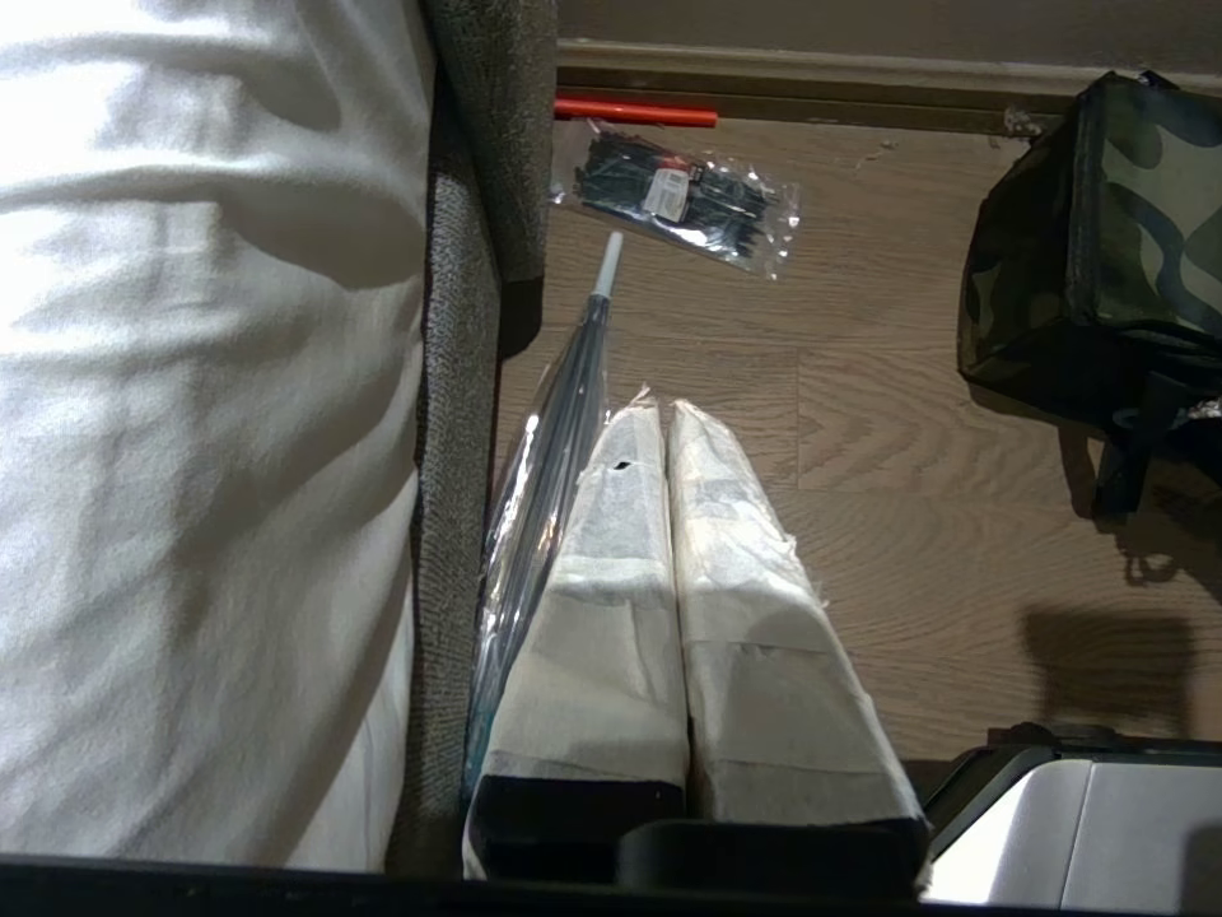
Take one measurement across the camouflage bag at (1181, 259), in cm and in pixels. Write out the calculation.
Real size ≈ 29.7 cm
Endpoints: (1176, 452), (1186, 93)
Size in the image = √((1186 - 1176)² + (452 - 93)²) = 359 px
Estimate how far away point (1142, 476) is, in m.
0.676
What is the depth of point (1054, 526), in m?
0.699
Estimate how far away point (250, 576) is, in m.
0.218
